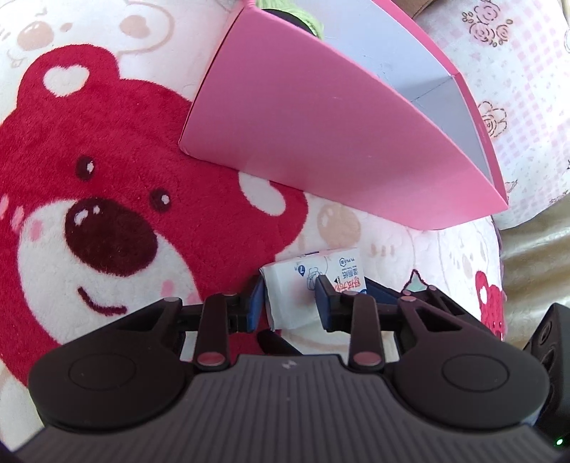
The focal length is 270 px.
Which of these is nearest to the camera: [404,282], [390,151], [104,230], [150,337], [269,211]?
[150,337]

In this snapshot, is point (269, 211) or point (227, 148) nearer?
point (227, 148)

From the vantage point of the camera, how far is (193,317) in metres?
0.09

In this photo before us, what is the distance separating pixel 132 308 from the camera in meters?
0.11

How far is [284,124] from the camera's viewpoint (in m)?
0.13

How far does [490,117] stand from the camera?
32.1 cm

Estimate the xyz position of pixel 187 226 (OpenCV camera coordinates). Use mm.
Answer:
(-57, 4, 145)

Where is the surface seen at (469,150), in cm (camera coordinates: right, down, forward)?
(21.6, -8.1, 25.3)

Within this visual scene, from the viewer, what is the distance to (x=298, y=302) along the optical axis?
0.16 m

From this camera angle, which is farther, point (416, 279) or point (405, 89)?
point (405, 89)

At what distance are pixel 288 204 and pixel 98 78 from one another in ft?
0.56

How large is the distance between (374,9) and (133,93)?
25.3 centimetres

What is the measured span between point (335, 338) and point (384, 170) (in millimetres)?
123

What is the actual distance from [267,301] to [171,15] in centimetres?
25.8

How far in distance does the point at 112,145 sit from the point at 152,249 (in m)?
0.07

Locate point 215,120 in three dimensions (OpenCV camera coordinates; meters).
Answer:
(-0.036, -0.050, 0.125)

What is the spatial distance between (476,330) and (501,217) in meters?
0.68

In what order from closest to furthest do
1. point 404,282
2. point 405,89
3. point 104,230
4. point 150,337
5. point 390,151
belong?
point 150,337 → point 104,230 → point 390,151 → point 404,282 → point 405,89

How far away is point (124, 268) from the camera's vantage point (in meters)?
0.12

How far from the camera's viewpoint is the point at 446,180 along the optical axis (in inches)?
6.50

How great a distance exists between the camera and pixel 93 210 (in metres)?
0.12

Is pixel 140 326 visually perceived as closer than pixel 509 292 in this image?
Yes

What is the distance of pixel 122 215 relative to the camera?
12.4 centimetres
